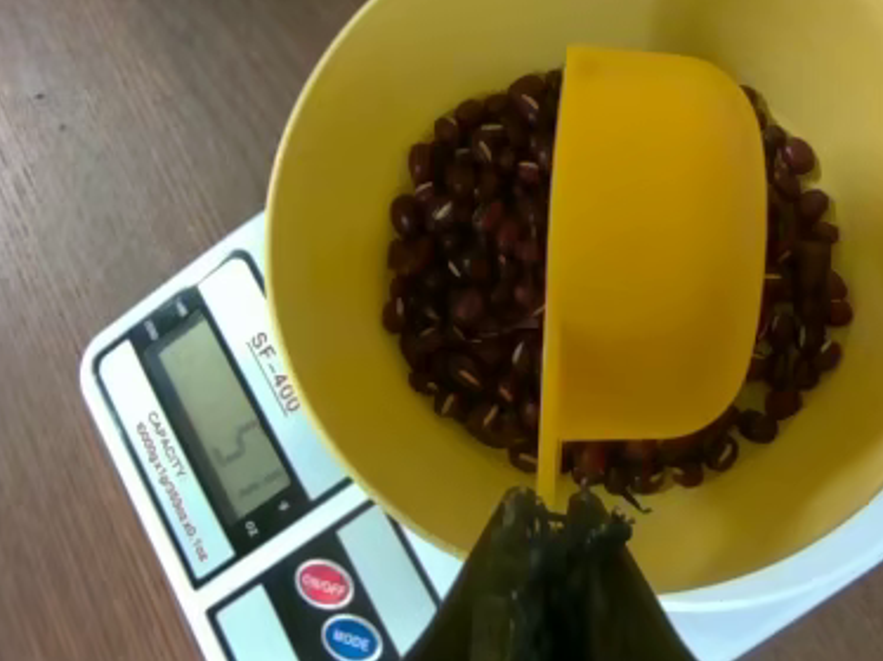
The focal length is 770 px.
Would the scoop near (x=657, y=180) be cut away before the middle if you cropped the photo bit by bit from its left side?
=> No.
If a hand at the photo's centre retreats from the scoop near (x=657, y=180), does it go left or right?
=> Left.
